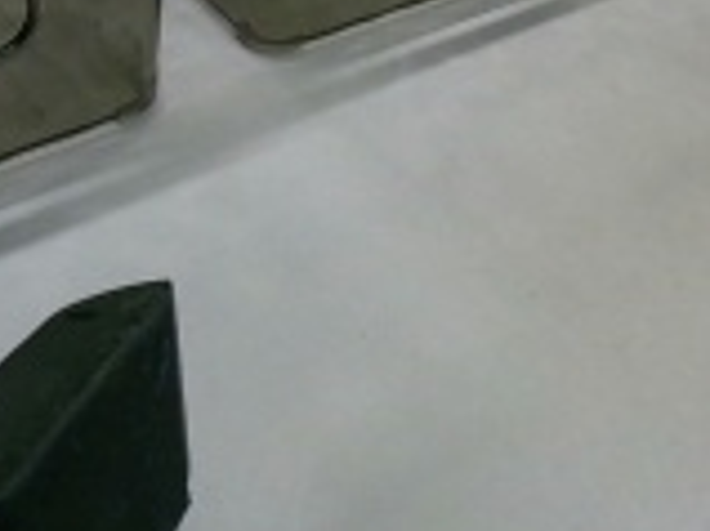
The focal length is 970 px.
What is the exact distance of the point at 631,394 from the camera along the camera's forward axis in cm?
21.7

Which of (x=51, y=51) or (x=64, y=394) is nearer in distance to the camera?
(x=64, y=394)

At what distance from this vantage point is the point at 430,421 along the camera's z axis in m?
0.203

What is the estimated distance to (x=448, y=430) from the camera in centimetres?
20.3

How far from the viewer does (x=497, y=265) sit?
0.236 metres

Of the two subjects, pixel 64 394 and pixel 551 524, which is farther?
pixel 551 524

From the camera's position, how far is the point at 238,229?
0.748ft

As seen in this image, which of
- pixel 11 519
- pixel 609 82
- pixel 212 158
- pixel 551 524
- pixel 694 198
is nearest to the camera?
pixel 11 519

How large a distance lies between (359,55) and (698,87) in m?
0.111

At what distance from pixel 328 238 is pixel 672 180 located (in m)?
0.105

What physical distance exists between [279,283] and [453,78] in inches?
3.75

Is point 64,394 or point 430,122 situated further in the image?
point 430,122

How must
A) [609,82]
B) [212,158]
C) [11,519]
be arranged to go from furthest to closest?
[609,82] > [212,158] > [11,519]

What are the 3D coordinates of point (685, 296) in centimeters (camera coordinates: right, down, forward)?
(8.4, 0.8, 23.9)

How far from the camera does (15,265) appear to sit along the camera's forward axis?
0.211 meters

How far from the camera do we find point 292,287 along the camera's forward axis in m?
0.220

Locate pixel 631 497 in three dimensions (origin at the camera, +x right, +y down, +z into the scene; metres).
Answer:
(0.059, 0.049, 0.199)

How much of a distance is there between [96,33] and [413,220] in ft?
0.275

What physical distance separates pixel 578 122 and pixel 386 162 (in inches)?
2.53

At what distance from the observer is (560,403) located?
21.2 cm

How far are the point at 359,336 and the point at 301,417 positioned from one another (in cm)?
2.5

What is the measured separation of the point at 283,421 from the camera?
0.198 metres

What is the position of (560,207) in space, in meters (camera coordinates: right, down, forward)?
(0.055, -0.015, 0.253)
